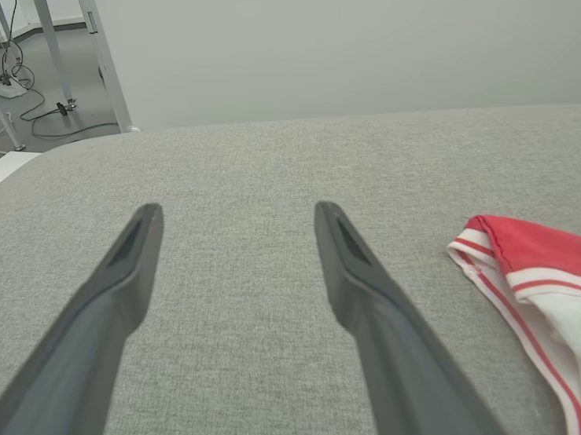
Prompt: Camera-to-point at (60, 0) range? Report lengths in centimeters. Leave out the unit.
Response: 225.8

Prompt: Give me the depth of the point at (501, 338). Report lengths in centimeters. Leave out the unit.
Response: 21.2

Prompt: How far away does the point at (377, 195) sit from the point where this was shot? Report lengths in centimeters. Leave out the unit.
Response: 29.8

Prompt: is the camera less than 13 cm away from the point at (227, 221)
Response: No.

